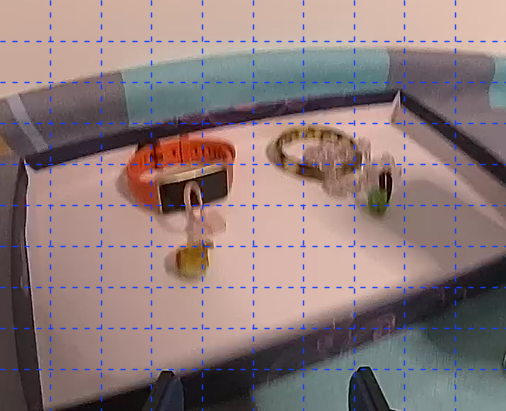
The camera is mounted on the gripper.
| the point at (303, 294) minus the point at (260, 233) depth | -3.4 centimetres |
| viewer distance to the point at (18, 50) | 29.7 centimetres |
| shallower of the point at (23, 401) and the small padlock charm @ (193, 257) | the point at (23, 401) |
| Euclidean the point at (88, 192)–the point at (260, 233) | 11.6 centimetres |
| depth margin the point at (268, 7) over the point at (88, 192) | 8.9 centimetres |
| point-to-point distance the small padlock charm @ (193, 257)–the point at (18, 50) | 23.2 centimetres |
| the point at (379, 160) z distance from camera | 30.4 centimetres |
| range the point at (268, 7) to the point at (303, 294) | 26.5 centimetres |
